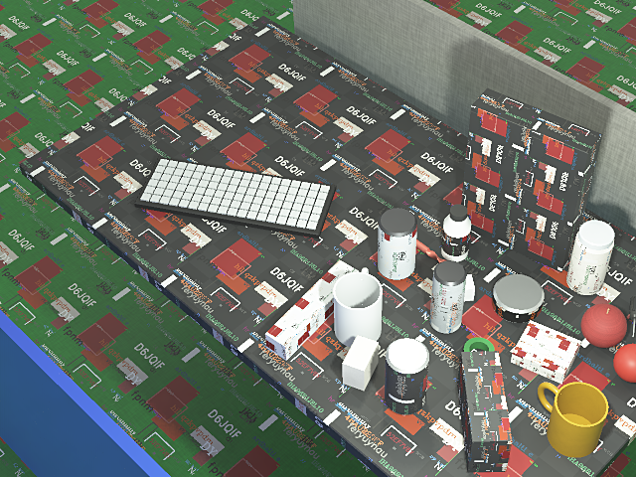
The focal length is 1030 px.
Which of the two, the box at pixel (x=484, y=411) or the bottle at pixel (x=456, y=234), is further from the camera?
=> bottle
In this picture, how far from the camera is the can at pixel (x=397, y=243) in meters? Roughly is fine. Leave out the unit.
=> 1.7
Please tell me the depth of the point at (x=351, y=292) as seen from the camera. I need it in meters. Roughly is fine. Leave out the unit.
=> 1.7
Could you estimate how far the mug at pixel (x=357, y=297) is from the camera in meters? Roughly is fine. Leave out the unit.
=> 1.7
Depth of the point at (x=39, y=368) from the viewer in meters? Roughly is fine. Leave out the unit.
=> 1.6
